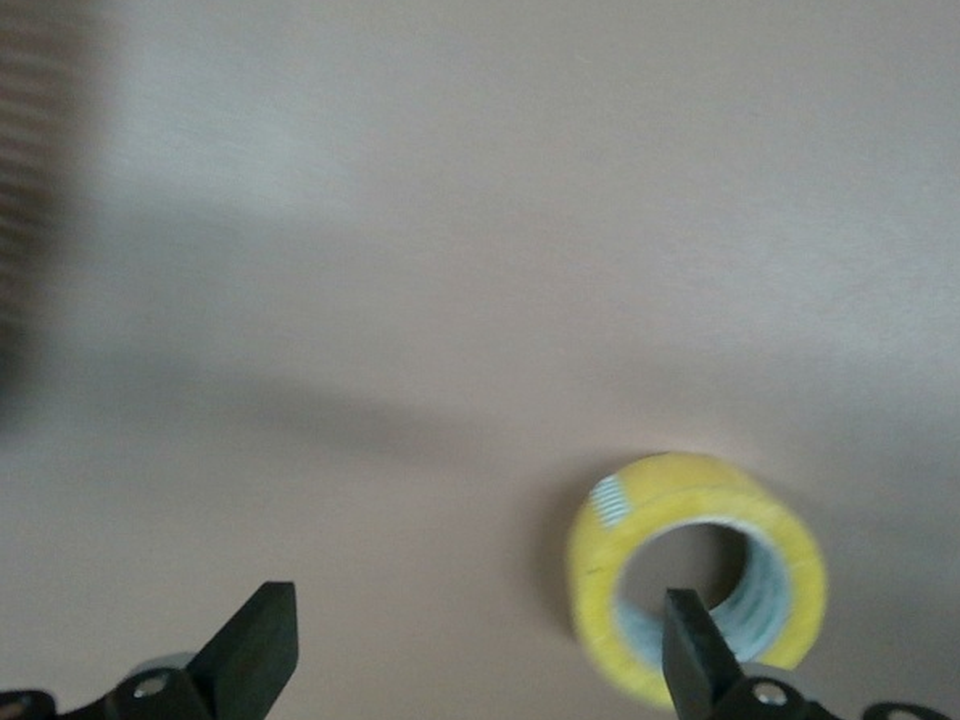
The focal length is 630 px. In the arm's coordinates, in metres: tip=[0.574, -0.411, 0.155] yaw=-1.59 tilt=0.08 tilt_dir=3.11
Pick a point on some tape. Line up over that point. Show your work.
Tape: pixel (770, 616)
Going straight down, the gripper lands at: (500, 462)
Offset right in the image ≈ 0.125 m
Offset up in the image ≈ -0.070 m
Image right, in the arm's axes = (cos(yaw), sin(yaw)) = (cos(-1.59), sin(-1.59)) = (-0.019, -1.000)
Image up, in the arm's axes = (-sin(yaw), cos(yaw)) = (1.000, -0.019)
Move = offset right × image right + offset up × image up = 0.125 × (-0.019, -1.000) + (-0.070) × (1.000, -0.019) = (-0.072, -0.124) m
Target = tip + move = (0.574, -0.411) + (-0.072, -0.124) = (0.502, -0.535) m
Length of the move = √((-0.072)² + (-0.124)²) = 0.143 m
Already lined up (within 0.02 m)? 0.143 ≥ 0.02, so no
